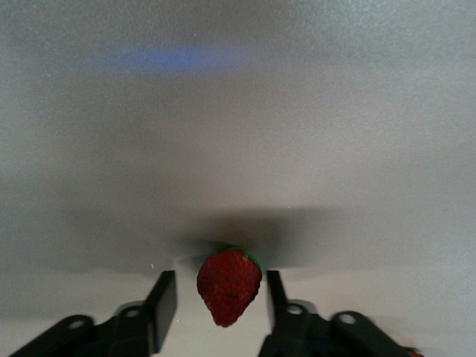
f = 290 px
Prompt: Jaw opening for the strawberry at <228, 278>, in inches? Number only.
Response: 1.2

